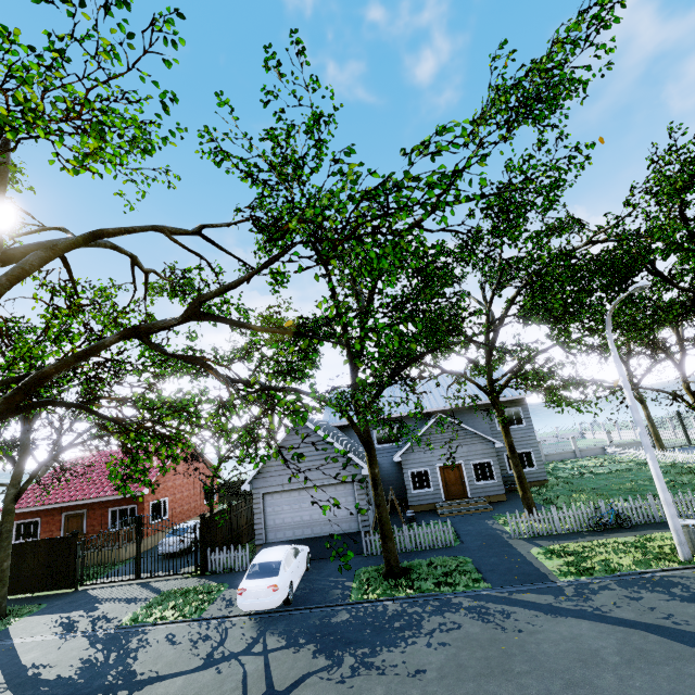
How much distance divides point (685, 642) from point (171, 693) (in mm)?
11745

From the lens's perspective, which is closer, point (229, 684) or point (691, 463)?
point (229, 684)

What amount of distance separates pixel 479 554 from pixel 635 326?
1353 cm

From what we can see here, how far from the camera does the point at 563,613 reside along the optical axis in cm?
929

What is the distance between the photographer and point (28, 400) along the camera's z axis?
7.40 meters

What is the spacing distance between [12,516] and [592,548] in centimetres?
2436

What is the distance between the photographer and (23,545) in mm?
17625

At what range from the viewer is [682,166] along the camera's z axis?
13.4 meters

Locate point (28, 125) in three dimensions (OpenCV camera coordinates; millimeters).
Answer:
(-4736, -3300, 5164)

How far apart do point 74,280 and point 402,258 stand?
7.82 m

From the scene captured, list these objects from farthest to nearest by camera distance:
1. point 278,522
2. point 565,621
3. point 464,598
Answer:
point 278,522
point 464,598
point 565,621

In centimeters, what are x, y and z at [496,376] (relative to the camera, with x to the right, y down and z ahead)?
(1245, 240, 2898)

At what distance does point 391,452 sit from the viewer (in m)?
25.9

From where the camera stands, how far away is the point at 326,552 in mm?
16391

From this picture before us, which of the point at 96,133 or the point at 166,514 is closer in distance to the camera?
the point at 96,133

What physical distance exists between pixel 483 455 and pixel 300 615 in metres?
15.1

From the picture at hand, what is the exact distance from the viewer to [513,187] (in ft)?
34.6

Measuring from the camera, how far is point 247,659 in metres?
9.26

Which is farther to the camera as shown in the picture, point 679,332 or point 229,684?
point 679,332

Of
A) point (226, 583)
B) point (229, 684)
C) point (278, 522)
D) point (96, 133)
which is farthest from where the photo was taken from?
point (278, 522)

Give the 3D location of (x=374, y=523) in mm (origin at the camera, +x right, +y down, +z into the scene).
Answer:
(1536, 10188, 20062)

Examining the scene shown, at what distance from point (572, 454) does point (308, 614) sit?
110ft

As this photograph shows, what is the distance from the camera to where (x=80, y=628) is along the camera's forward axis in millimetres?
12742
